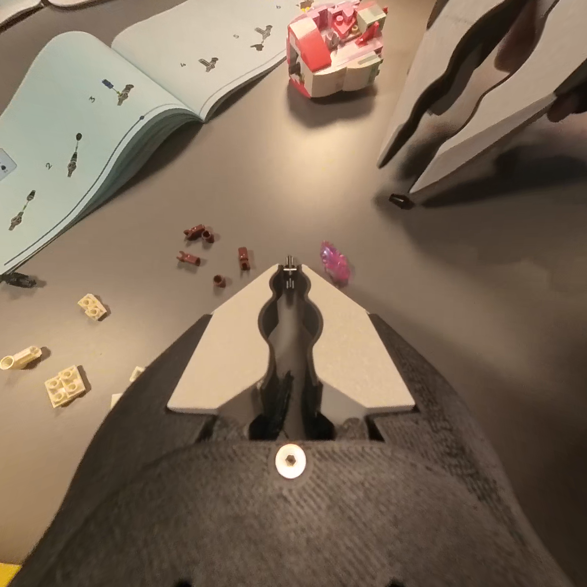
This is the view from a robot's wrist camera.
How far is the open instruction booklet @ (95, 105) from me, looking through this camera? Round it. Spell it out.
Seven inches.
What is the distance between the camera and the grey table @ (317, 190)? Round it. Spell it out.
Seven inches.
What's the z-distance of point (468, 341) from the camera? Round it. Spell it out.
Five inches.
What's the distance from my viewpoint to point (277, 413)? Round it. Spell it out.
Five inches.
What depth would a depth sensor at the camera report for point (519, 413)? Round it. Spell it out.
Five inches.
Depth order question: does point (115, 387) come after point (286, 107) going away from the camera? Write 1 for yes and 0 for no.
0
